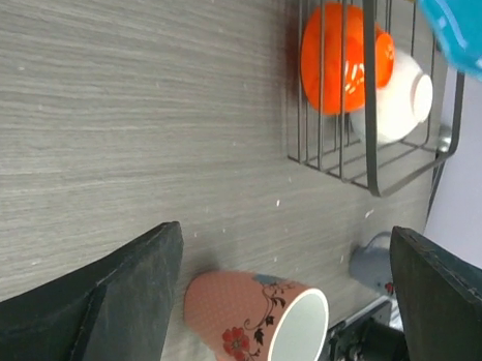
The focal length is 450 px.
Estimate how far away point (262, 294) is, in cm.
33.2
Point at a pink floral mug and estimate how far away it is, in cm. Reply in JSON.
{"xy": [257, 314], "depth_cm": 32.0}
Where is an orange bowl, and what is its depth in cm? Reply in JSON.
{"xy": [354, 69], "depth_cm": 40.7}
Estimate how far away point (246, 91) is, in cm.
39.9
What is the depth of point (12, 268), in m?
0.257
